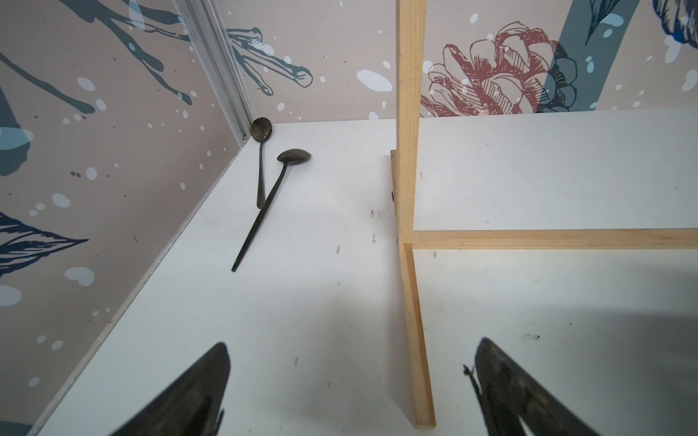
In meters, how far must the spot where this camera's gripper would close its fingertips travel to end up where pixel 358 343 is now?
0.112

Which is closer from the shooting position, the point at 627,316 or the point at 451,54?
the point at 627,316

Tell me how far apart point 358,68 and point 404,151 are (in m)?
0.335

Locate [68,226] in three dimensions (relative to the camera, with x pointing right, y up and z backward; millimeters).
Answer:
(-284, -13, -249)

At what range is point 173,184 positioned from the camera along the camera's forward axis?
0.365m

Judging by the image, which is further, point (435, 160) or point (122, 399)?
point (435, 160)

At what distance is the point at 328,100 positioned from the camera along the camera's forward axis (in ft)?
1.547

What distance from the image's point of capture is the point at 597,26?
354 millimetres

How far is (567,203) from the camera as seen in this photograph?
266 mm

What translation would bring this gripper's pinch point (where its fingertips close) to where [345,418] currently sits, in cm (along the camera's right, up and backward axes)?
(-0.2, -8.0, -7.1)

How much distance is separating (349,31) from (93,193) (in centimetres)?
40.2

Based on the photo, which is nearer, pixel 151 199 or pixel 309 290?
pixel 309 290

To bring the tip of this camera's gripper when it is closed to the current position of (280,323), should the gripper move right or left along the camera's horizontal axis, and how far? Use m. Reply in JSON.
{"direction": "left", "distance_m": 0.059}

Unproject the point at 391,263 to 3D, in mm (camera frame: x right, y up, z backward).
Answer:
(44, -46, -241)

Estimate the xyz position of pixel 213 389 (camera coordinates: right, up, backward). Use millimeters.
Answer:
(-47, -58, -86)

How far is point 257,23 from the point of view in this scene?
0.407 m

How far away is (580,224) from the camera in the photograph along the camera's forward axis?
0.246 m

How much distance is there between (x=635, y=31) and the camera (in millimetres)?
351

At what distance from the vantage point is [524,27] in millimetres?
366

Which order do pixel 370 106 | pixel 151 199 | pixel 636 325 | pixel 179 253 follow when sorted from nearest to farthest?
1. pixel 636 325
2. pixel 179 253
3. pixel 151 199
4. pixel 370 106

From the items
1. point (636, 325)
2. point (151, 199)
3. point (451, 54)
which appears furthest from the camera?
point (451, 54)

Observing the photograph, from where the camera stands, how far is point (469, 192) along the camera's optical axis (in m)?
0.293

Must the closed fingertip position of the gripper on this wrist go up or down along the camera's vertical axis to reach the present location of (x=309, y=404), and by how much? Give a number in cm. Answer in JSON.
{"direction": "down", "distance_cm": 7.7}

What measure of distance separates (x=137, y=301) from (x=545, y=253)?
1.312 feet

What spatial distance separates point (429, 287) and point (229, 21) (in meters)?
0.492

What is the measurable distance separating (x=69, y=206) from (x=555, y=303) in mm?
462

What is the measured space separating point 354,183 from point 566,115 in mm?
349
